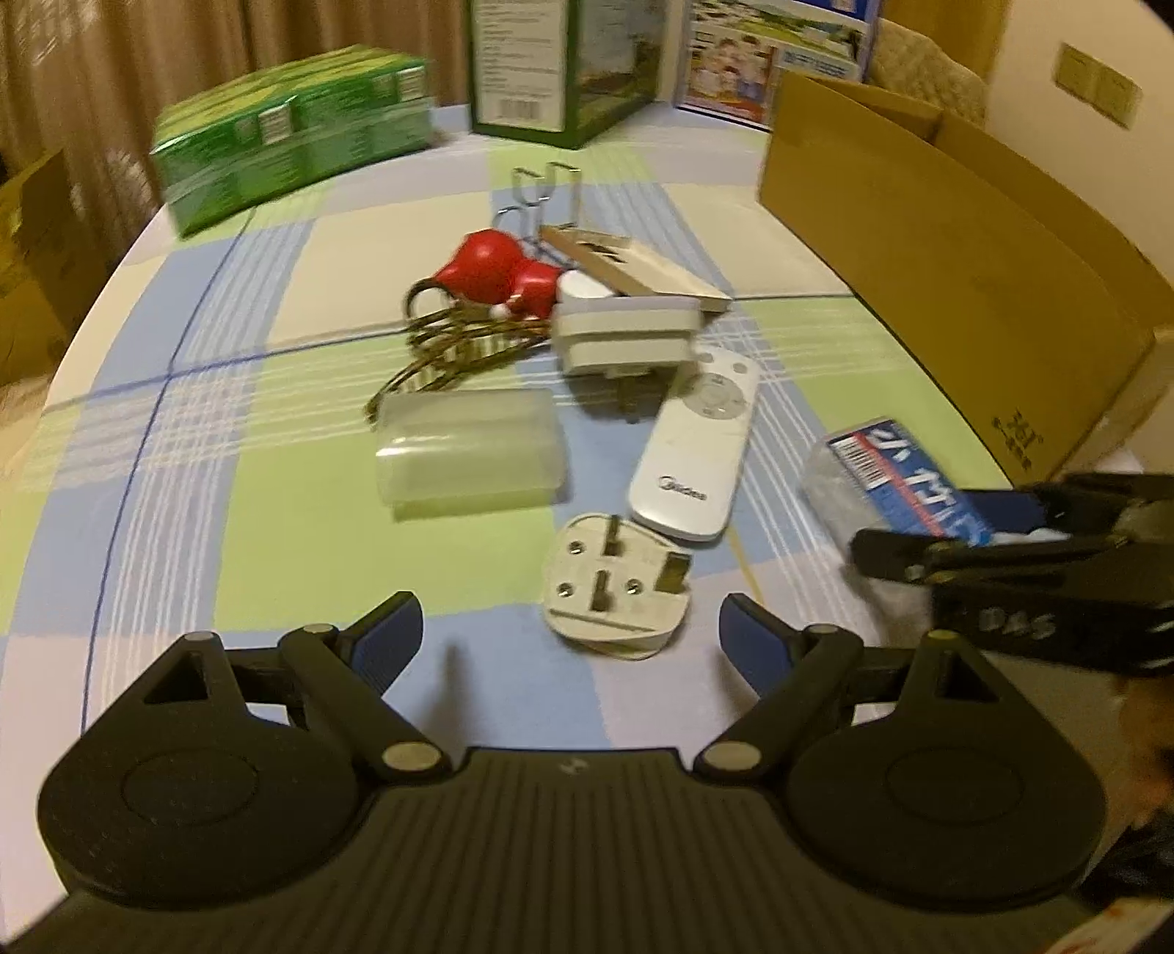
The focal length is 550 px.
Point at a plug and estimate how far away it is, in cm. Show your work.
Location: (615, 585)
Edges: (548, 563), (687, 612)
Size in pixels = √((687 − 548)² + (612 − 563)²) = 147 px
Real size ≈ 5.0 cm
Depth = focal length × real size / size in pixels = 550 × 5.0 / 147 = 18.7 cm
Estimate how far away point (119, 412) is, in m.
0.249
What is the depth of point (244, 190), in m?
0.373
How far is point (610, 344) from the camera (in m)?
0.225
